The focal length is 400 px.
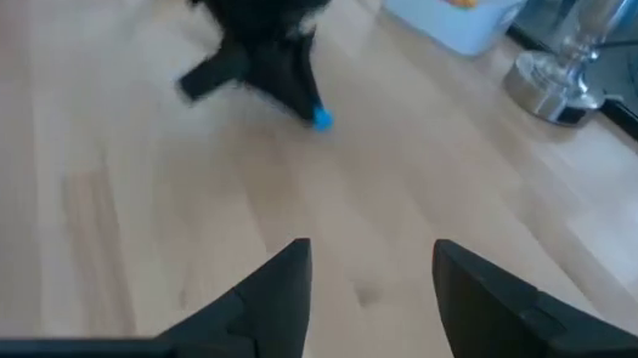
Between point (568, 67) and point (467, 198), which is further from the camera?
point (568, 67)

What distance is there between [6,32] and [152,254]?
29.8cm

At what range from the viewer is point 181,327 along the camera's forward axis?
0.062 metres

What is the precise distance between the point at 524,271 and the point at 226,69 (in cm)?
28.8

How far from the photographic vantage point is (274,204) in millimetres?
323

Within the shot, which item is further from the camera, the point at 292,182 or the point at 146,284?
the point at 292,182

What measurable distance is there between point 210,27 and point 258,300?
1.543 ft

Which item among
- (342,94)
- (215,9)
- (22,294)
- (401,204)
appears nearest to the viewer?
(22,294)

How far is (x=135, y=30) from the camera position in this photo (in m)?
0.444

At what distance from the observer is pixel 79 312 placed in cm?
24.3

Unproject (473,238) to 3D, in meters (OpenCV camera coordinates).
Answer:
(0.135, 0.052, 0.338)

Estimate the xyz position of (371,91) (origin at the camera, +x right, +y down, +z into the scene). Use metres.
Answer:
(0.060, -0.100, 0.454)

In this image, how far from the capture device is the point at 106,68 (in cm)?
39.4

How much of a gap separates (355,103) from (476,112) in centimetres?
15.6

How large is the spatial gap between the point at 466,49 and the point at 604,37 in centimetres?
16.9

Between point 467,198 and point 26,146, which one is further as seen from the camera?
point 467,198

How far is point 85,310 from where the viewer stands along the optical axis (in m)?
0.245

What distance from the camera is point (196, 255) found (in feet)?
0.922

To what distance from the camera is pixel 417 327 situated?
0.274 metres

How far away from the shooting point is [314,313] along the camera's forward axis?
268 mm

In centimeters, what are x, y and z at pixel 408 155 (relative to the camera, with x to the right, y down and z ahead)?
(9.1, -2.3, 39.4)

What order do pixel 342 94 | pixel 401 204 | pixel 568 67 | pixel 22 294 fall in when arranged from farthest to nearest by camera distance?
1. pixel 568 67
2. pixel 342 94
3. pixel 401 204
4. pixel 22 294

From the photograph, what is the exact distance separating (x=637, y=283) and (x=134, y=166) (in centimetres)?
44.8
